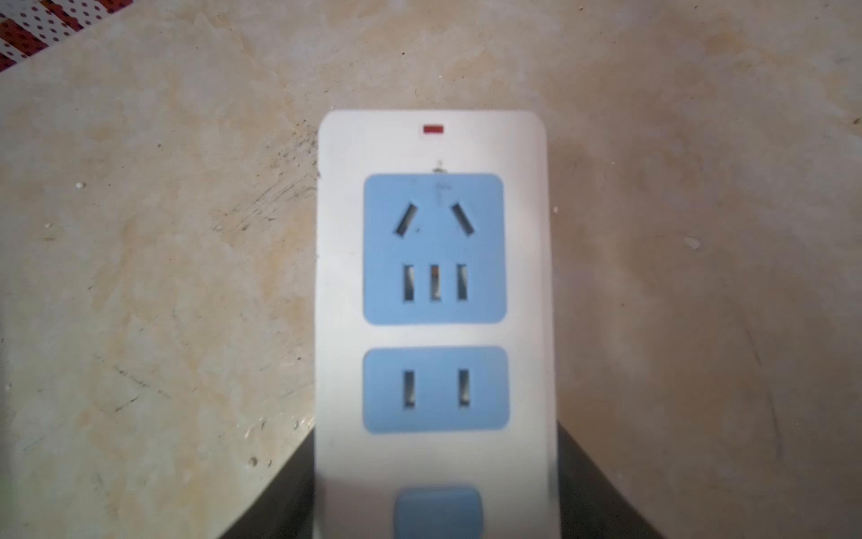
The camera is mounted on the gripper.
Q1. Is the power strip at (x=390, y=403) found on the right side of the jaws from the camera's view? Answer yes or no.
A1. no

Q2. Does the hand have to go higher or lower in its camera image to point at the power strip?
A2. Up, in the camera frame.

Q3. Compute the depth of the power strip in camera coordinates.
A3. I'd estimate 0.069 metres.

